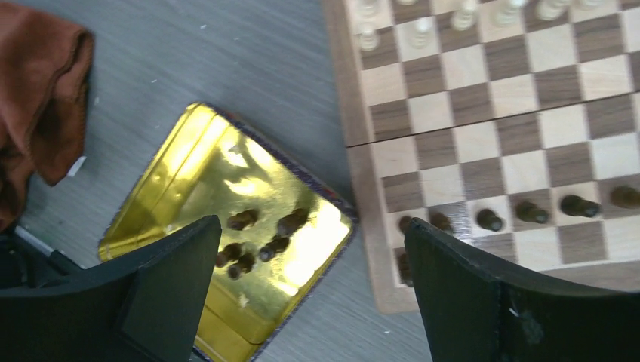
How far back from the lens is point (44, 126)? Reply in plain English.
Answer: Close to 32.8 centimeters.
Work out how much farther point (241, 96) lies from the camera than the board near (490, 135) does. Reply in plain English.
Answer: by 6.0 centimeters
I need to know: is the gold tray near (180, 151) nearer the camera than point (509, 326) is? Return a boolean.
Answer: False
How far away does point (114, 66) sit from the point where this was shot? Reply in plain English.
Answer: 33.0 centimeters or so.
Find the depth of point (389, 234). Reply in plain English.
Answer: Roughly 26.6 centimeters from the viewpoint.
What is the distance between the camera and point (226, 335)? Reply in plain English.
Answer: Looks like 30.2 centimeters.
